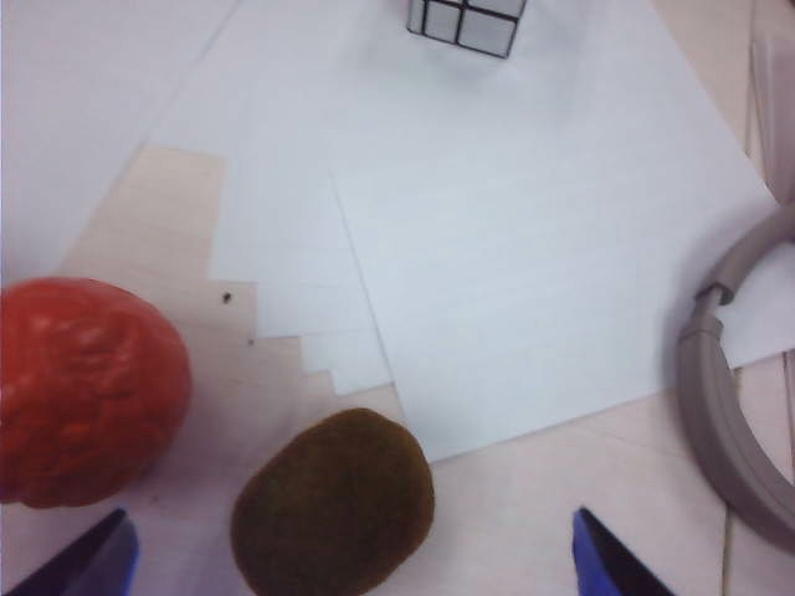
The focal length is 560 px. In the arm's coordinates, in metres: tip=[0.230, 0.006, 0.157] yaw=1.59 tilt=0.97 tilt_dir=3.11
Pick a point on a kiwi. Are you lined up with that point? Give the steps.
Kiwi: pixel (333, 503)
Where the gripper would land if it went straight down: (355, 528)
Error right in the image ≈ -0.007 m
Error up in the image ≈ 0.007 m
Image right, in the arm's axes = (cos(yaw), sin(yaw)) = (cos(1.59), sin(1.59)) = (-0.019, 1.000)
Image up, in the arm's axes = (-sin(yaw), cos(yaw)) = (-1.000, -0.019)
Move = error right × image right + error up × image up = -0.007 × (-0.019, 1.000) + 0.007 × (-1.000, -0.019) = (-0.007, -0.007) m
New position = tip + move = (0.230, 0.006) + (-0.007, -0.007) = (0.223, -0.001) m
Length of the move = √((-0.007)² + (-0.007)²) = 0.010 m
Lined up (within 0.02 m)? 0.010 < 0.02, so yes
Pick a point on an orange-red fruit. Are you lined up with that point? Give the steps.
Orange-red fruit: pixel (87, 391)
Where the gripper would land if it went straight down: (355, 528)
Error right in the image ≈ -0.078 m
Error up in the image ≈ 0.035 m
Image right, in the arm's axes = (cos(yaw), sin(yaw)) = (cos(1.59), sin(1.59)) = (-0.019, 1.000)
Image up, in the arm's axes = (-sin(yaw), cos(yaw)) = (-1.000, -0.019)
Move = error right × image right + error up × image up = -0.078 × (-0.019, 1.000) + 0.035 × (-1.000, -0.019) = (-0.034, -0.079) m
New position = tip + move = (0.230, 0.006) + (-0.034, -0.079) = (0.196, -0.073) m
Length of the move = √((-0.034)² + (-0.079)²) = 0.086 m
Lined up (within 0.02 m)? 0.086 ≥ 0.02, so no
